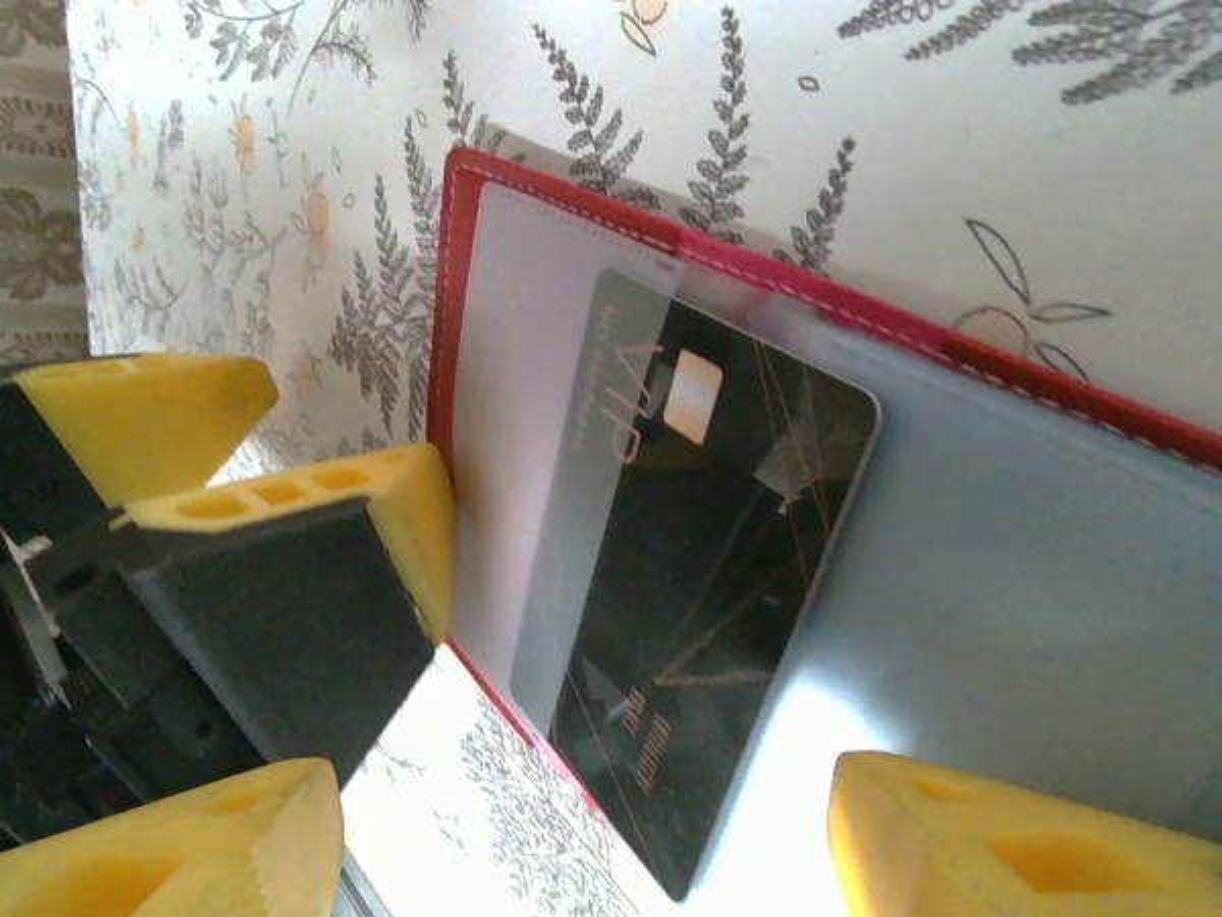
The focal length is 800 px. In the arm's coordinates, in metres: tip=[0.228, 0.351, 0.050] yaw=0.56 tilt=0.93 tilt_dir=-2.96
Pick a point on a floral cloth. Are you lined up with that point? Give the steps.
Floral cloth: at (998, 164)
Going straight down, the gripper lands at: (763, 715)
Error right in the picture ≈ 0.027 m
Error up in the picture ≈ 0.070 m
Picture right, in the arm's axes = (cos(yaw), sin(yaw)) = (cos(0.56), sin(0.56)) = (0.847, 0.531)
Picture up, in the arm's axes = (-sin(yaw), cos(yaw)) = (-0.531, 0.847)
Move = error right × picture right + error up × picture up = 0.027 × (0.847, 0.531) + 0.070 × (-0.531, 0.847) = (-0.014, 0.074) m
New position = tip + move = (0.228, 0.351) + (-0.014, 0.074) = (0.214, 0.425) m
Distance to move = √((-0.014)² + 0.074²) = 0.075 m
Lined up (within 0.02 m)? 0.075 ≥ 0.02, so no
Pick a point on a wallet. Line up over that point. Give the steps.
Wallet: at (1011, 616)
Going straight down, the gripper lands at: (763, 715)
Error right in the picture ≈ 0.033 m
Error up in the picture ≈ 0.022 m
Picture right, in the arm's axes = (cos(yaw), sin(yaw)) = (cos(0.56), sin(0.56)) = (0.847, 0.531)
Picture up, in the arm's axes = (-sin(yaw), cos(yaw)) = (-0.531, 0.847)
Move = error right × picture right + error up × picture up = 0.033 × (0.847, 0.531) + 0.022 × (-0.531, 0.847) = (0.016, 0.036) m
New position = tip + move = (0.228, 0.351) + (0.016, 0.036) = (0.244, 0.387) m
Distance to move = √(0.016² + 0.036²) = 0.039 m
Lined up to begin with (within 0.02 m)? 0.039 ≥ 0.02, so no
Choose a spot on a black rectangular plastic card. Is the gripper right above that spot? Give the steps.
Black rectangular plastic card: at (713, 457)
Going straight down, the gripper lands at: (763, 715)
Error right in the picture ≈ -0.008 m
Error up in the picture ≈ 0.037 m
Picture right, in the arm's axes = (cos(yaw), sin(yaw)) = (cos(0.56), sin(0.56)) = (0.847, 0.531)
Picture up, in the arm's axes = (-sin(yaw), cos(yaw)) = (-0.531, 0.847)
Move = error right × picture right + error up × picture up = -0.008 × (0.847, 0.531) + 0.037 × (-0.531, 0.847) = (-0.026, 0.027) m
New position = tip + move = (0.228, 0.351) + (-0.026, 0.027) = (0.202, 0.378) m
Distance to move = √((-0.026)² + 0.027²) = 0.037 m
Lined up (within 0.02 m)? 0.037 ≥ 0.02, so no
